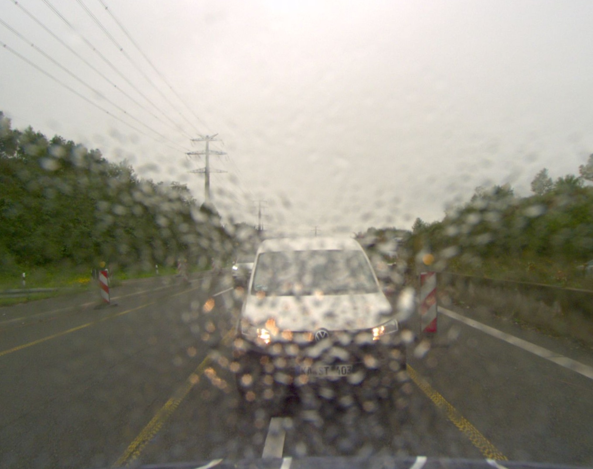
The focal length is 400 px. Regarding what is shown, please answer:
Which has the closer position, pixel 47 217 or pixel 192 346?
pixel 192 346

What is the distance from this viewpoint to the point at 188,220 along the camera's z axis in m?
74.1

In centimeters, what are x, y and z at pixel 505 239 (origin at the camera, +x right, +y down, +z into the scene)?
(3294, 90, 6359)

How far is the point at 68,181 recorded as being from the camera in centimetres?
4310

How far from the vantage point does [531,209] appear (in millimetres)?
62419

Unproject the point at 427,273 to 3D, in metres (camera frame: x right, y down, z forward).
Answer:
(5.05, 1.55, 15.50)

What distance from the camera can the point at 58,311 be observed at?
1247 centimetres

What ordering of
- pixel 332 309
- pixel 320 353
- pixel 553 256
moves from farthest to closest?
1. pixel 553 256
2. pixel 332 309
3. pixel 320 353

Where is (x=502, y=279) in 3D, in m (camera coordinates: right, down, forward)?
(5.42, 1.20, 10.56)

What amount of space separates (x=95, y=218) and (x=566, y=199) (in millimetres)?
67065

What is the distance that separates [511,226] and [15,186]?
66.1m

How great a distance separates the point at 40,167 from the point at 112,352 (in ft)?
146

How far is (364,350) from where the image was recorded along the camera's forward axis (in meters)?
3.62

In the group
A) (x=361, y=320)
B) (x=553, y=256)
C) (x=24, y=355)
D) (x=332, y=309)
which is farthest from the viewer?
(x=553, y=256)

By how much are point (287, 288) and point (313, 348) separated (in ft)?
7.76

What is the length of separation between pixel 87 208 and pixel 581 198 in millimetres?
66879

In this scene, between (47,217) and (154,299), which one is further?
(47,217)

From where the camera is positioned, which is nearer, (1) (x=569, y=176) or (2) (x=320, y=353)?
(2) (x=320, y=353)

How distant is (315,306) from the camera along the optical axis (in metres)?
4.27

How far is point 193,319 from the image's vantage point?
10.4 m

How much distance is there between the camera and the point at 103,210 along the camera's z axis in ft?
141

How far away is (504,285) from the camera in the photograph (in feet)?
32.2

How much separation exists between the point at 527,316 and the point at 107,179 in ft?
211
